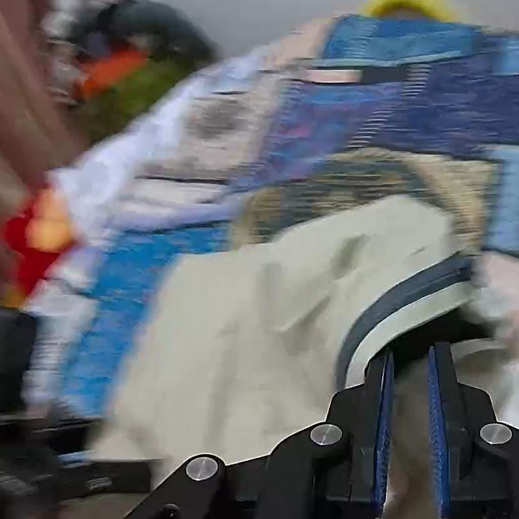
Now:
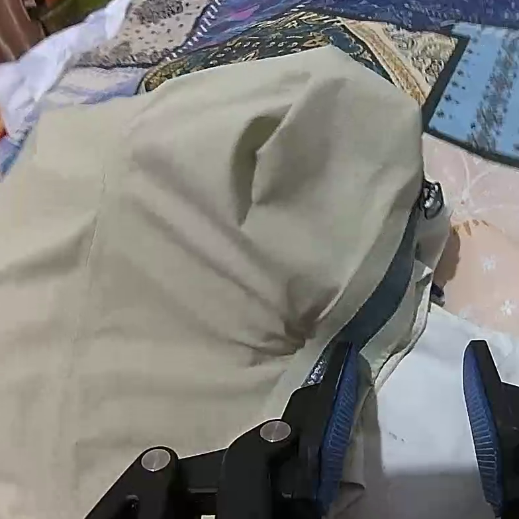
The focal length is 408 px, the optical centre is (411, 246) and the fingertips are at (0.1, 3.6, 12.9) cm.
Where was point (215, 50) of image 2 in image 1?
[310, 186]
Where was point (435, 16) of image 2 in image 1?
[475, 141]
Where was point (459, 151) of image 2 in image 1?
[510, 259]
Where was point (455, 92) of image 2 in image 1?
[502, 212]
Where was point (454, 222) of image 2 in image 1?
[512, 311]
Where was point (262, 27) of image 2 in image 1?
[342, 163]
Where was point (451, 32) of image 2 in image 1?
[492, 157]
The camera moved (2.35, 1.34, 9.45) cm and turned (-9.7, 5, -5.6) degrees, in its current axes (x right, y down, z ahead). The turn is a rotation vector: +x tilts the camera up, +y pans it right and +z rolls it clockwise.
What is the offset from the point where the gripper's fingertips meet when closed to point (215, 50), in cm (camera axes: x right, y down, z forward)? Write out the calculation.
Match in image 1: (310, 186)
Lens distortion: too large to triangulate
Depth: about 24.0 cm
Right of the camera: about -13.9 cm
Down from the camera: about -13.9 cm
From the fingertips = (right, down, depth) - fingertips = (-13.9, -13.9, 24.0) - (0.1, 3.6, 12.9) = (-14.0, -17.5, 11.1) cm
Between the fingers? no
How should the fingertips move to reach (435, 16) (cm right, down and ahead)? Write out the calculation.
Match in image 1: (475, 141)
Lens distortion: too large to triangulate
Depth: about 27.8 cm
Right of the camera: about 1.8 cm
Down from the camera: about -17.8 cm
From the fingertips = (right, down, depth) - fingertips = (1.8, -17.8, 27.8) - (0.1, 3.6, 12.9) = (1.7, -21.4, 14.9) cm
Between the fingers? no
